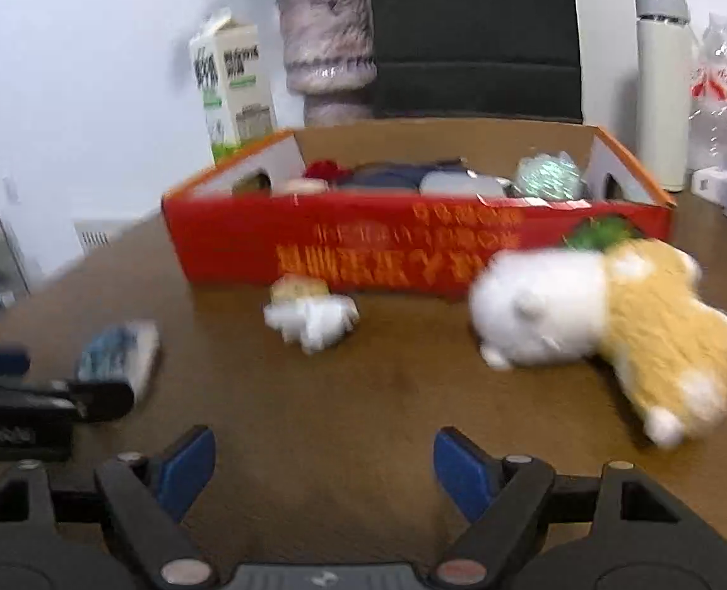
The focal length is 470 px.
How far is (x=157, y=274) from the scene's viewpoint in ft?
1.205

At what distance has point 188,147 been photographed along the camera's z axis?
867 millimetres

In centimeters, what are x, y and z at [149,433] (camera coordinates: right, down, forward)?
(-10.5, 6.8, 20.7)

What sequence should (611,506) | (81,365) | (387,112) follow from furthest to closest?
(387,112), (81,365), (611,506)

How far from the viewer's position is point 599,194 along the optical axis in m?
0.359

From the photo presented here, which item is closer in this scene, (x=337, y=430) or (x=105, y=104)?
(x=337, y=430)

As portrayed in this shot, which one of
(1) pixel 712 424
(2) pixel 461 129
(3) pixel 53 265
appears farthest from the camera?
(3) pixel 53 265

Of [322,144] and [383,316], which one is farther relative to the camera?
[322,144]

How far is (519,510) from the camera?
0.072 meters

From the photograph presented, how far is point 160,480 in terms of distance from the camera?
3.56 inches

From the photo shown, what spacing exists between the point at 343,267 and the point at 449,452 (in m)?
0.183

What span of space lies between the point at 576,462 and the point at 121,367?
23.5cm

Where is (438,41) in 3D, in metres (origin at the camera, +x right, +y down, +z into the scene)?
(0.094, -0.303, 0.500)

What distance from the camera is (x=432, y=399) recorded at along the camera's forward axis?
0.212 meters

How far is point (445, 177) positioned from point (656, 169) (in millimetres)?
283

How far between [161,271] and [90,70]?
32.45 inches

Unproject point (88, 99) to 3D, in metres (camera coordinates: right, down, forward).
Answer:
(-0.634, -0.472, 0.897)

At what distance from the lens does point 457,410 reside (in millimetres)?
204

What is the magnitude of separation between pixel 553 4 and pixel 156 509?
55.9 centimetres

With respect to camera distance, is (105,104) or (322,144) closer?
(322,144)

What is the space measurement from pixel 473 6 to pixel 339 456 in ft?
1.660

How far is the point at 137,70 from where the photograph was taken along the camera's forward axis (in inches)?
31.92

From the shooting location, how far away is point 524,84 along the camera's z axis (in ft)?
1.583
